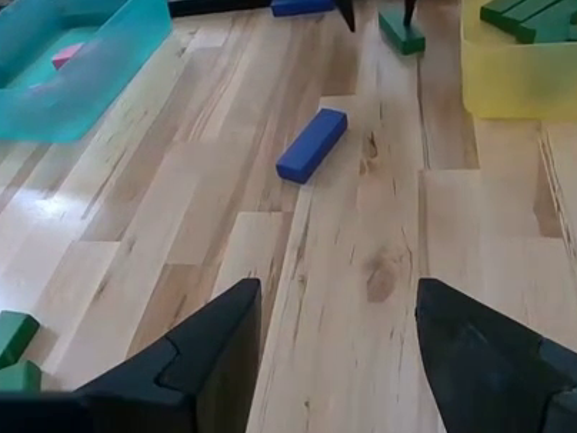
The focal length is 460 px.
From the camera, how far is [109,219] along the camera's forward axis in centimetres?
37.8

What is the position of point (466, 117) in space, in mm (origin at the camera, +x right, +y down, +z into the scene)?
(146, -81, 375)

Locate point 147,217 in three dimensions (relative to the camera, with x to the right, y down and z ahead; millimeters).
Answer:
(-111, 1, 369)

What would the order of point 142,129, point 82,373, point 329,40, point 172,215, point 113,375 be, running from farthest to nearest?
point 329,40 > point 142,129 > point 172,215 > point 82,373 > point 113,375

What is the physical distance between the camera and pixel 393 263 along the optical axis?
29.5 cm

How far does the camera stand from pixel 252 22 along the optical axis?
569 millimetres

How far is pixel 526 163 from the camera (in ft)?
1.078

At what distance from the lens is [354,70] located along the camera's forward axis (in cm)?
45.3

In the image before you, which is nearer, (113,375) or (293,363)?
(113,375)

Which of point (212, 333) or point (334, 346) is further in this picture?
point (334, 346)

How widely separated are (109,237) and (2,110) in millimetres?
198

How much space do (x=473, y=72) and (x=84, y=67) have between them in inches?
14.18

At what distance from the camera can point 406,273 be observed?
28.8cm

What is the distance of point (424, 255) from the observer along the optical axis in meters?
0.294

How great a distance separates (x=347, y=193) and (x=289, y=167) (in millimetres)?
49

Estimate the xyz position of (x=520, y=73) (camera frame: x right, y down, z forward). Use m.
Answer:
(0.168, -0.103, 0.329)

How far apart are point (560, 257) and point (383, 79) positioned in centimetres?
23.5

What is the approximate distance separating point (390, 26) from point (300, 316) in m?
0.332

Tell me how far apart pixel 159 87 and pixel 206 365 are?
1.586ft

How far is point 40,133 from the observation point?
46.3 cm

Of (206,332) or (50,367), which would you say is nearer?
(206,332)

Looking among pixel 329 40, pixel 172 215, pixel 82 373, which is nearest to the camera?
pixel 82 373

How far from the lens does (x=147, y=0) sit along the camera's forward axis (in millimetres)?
541
